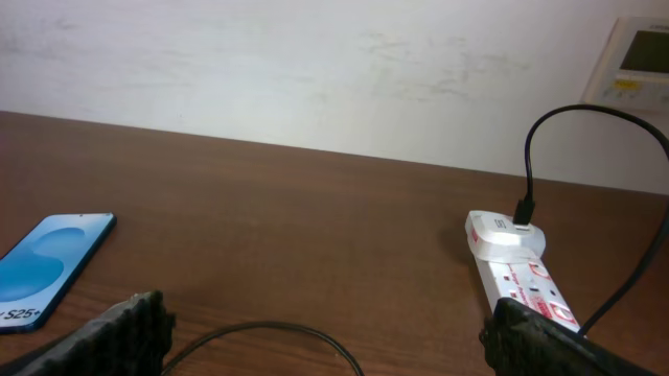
**Question:** How far is the phone seen at (43,264) from where the fingertips are in m? Reply in plain English.
**Answer:** 0.357 meters from the fingertips.

